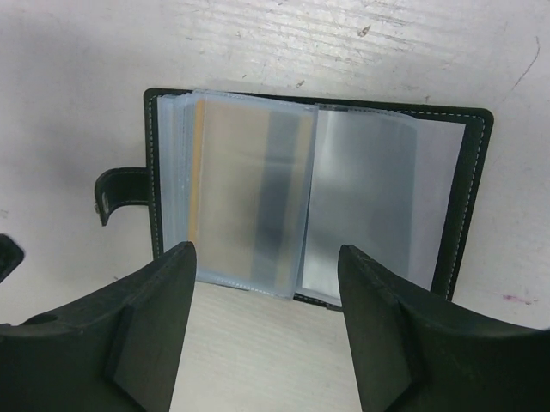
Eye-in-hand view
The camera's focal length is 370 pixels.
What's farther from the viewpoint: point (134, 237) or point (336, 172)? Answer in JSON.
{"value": "point (134, 237)"}
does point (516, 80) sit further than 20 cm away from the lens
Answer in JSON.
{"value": false}
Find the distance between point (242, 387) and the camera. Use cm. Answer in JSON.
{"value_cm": 23.4}
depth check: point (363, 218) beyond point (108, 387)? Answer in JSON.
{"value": true}
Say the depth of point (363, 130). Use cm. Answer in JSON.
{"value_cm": 16.4}
